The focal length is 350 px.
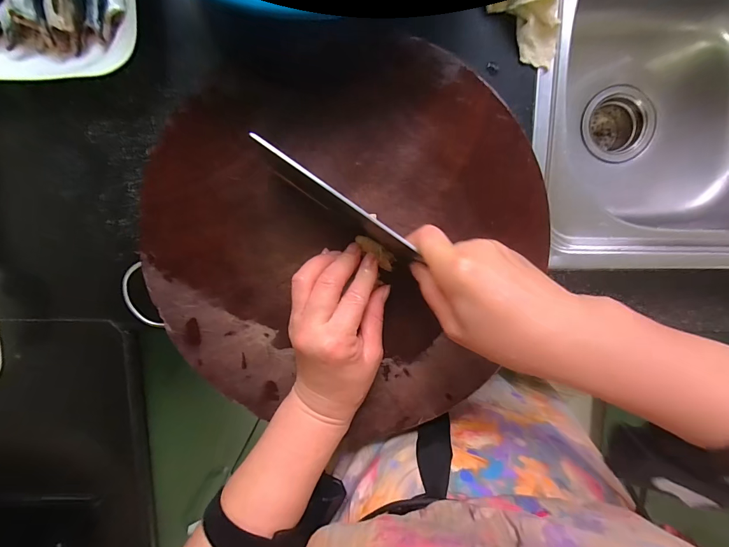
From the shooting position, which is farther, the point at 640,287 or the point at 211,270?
the point at 640,287

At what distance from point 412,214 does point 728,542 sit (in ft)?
3.48

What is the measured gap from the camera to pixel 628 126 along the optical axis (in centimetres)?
55.8

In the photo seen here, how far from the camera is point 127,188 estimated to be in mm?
349

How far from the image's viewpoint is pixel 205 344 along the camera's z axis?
332mm

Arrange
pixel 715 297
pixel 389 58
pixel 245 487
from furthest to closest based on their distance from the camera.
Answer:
pixel 715 297 → pixel 389 58 → pixel 245 487

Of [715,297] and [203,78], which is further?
[715,297]

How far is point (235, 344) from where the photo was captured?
0.33 m

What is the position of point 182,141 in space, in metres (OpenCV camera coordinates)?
(-0.155, -0.113, 0.302)

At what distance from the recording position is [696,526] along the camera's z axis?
80.5cm

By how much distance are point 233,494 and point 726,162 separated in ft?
2.46

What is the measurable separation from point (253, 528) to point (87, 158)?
0.36 m

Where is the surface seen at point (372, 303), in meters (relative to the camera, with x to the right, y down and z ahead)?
(0.007, 0.026, 0.303)

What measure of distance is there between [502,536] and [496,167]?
0.878 feet

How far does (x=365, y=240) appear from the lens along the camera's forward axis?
307 millimetres

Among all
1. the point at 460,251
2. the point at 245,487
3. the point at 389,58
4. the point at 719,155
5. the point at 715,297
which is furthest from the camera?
the point at 719,155

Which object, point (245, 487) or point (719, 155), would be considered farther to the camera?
point (719, 155)

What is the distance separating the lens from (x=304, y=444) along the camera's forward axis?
0.919 feet

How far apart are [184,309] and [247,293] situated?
0.06 meters

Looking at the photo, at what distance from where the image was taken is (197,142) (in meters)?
0.30

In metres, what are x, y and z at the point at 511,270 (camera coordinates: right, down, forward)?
(0.094, -0.002, 0.227)

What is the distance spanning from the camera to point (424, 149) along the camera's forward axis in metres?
0.31

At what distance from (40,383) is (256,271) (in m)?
0.61
